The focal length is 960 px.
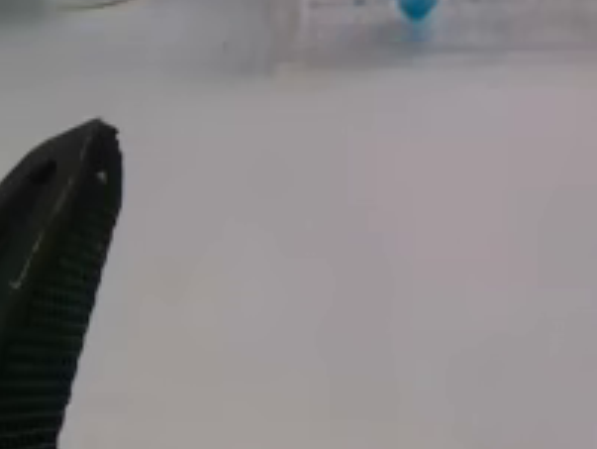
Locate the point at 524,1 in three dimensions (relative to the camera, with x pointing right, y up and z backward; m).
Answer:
(0.097, 0.095, -0.400)

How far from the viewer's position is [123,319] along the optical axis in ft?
1.037

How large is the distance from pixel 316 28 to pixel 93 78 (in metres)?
0.099

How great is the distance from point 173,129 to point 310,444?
163mm

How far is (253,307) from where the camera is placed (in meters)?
0.314

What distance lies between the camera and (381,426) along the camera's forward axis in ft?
0.901

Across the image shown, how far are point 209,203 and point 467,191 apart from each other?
0.308 feet

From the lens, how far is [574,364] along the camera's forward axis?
28.3 cm

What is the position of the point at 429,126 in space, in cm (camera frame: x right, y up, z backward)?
(5.2, 3.9, -37.5)

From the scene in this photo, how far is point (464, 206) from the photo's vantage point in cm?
34.0

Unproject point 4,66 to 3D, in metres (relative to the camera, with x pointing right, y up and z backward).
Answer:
(-0.128, 0.070, -0.438)

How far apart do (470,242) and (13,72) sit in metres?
0.224

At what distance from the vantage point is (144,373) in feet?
0.981

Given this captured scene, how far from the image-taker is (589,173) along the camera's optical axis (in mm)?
345

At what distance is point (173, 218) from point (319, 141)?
0.065 m

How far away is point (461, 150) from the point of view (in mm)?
363

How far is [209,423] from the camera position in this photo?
0.282 metres
